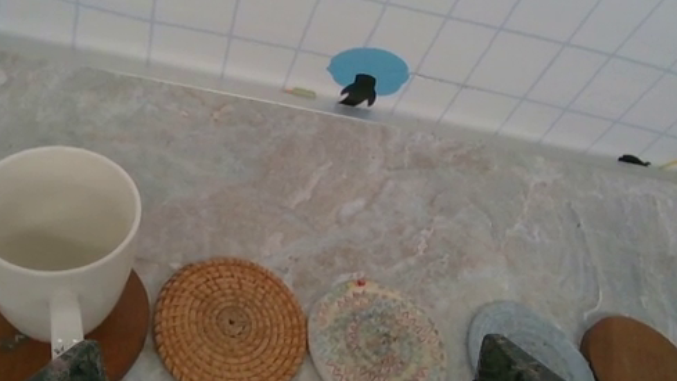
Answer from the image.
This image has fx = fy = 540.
Prompt: The pastel coaster @ x=377, y=347 is the target. Which way does the brown coaster @ x=7, y=344 have to move in the image to reach it, right or left?
Response: Right

Prompt: Which horizontal side of the white cup does the robot's hand occupy in the photo?
Response: Right

Prompt: In the wrist camera image, does the woven coaster @ x=229, y=330 need to be moved right or left to be at the pastel coaster @ x=377, y=347?
Response: Right

Prompt: Relative to the grey-blue coaster @ x=533, y=337, is the woven coaster @ x=229, y=330 on the left or the right in the image?
Response: Left

